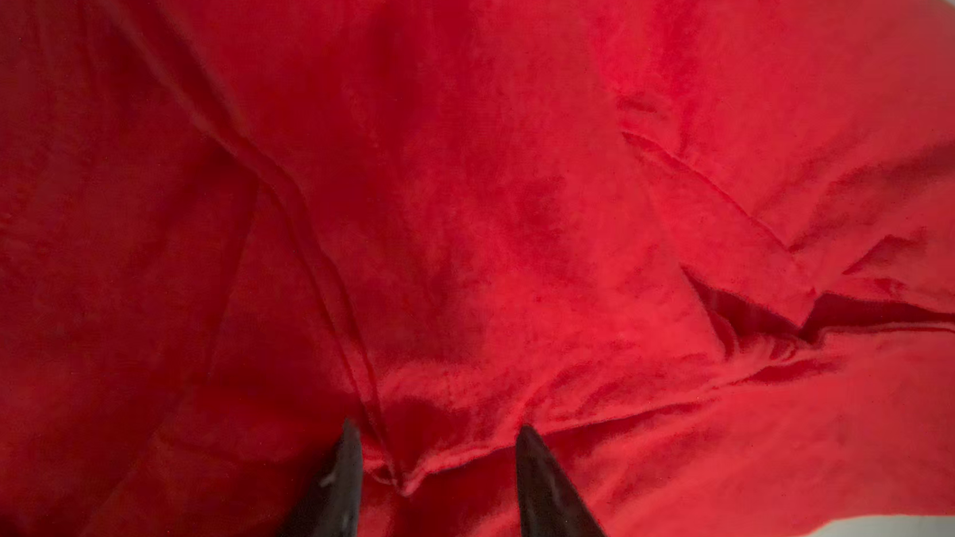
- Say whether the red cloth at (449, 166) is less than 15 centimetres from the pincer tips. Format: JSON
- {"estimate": true}
